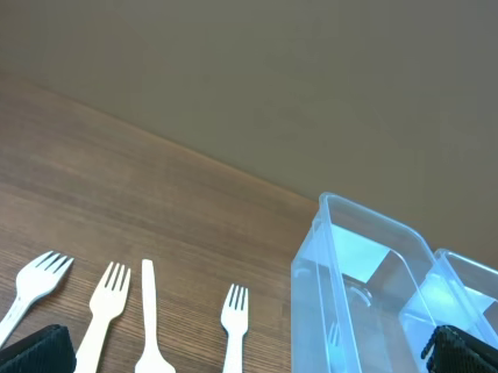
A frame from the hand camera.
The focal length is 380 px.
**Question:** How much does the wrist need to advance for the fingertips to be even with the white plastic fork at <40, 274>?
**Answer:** 16 centimetres

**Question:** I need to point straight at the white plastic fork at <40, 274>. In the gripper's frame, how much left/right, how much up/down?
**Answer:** Left by 16 centimetres, down by 10 centimetres

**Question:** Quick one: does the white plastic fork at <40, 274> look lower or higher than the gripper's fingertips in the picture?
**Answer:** Higher

